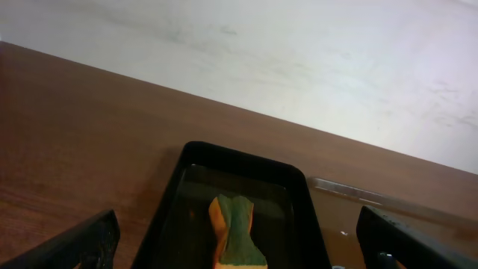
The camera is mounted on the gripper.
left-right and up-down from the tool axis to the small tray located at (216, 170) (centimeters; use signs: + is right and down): -3.6, 14.7
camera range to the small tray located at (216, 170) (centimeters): 38.3
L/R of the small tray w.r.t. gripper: left
